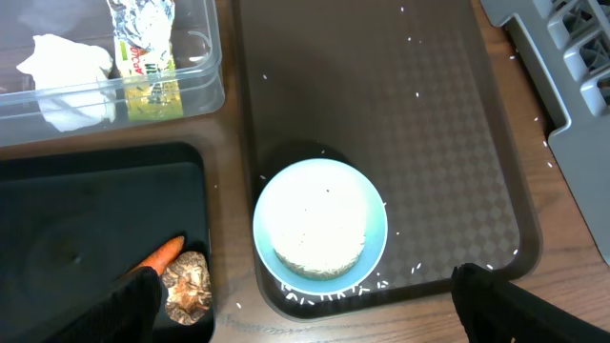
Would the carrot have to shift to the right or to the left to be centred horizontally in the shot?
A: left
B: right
B
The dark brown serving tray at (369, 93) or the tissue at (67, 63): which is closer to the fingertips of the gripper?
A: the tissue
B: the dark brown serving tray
B
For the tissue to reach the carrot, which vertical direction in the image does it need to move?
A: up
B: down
B
